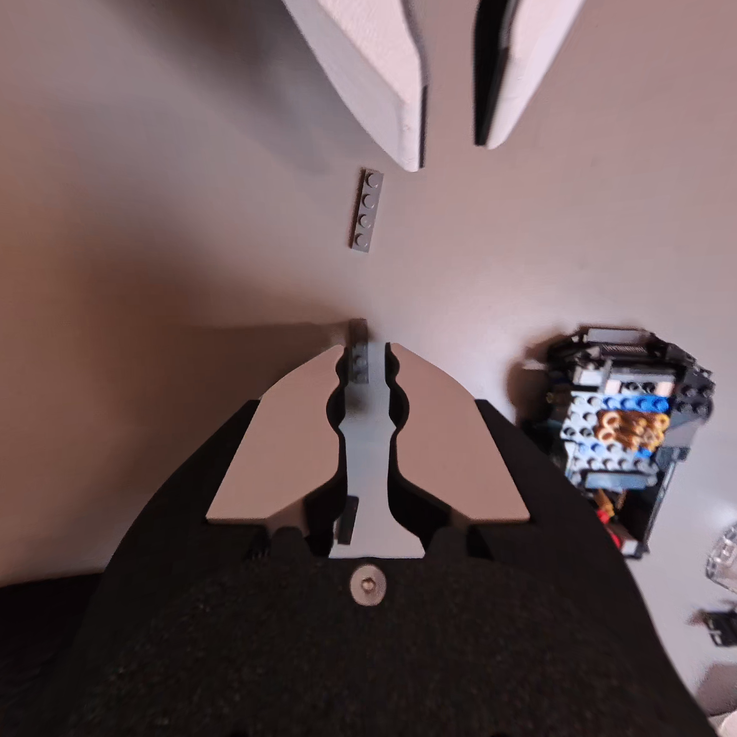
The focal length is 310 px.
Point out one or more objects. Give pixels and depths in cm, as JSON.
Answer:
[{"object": "grey plate", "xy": [359, 366], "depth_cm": 15.4}]

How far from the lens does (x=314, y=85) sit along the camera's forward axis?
4.86 inches

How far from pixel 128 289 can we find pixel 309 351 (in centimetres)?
8.6

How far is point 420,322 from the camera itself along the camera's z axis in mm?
153

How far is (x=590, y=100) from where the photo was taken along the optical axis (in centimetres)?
12.9

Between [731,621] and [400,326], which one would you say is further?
[731,621]

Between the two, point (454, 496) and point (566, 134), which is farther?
point (566, 134)

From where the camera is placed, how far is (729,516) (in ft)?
0.645

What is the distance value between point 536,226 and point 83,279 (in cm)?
20.7

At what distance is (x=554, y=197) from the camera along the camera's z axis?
14.0 centimetres

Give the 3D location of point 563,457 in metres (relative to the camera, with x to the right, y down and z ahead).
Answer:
(0.093, 0.043, 0.148)

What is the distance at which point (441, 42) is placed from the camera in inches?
4.78

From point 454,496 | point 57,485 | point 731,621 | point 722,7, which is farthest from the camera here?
point 731,621

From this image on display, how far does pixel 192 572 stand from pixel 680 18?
0.799 ft

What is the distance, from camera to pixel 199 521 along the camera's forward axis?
62mm

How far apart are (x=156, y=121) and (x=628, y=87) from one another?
0.194 meters

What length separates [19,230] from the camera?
0.132 m

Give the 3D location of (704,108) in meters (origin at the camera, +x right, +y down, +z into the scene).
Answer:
(0.144, -0.111, 0.132)
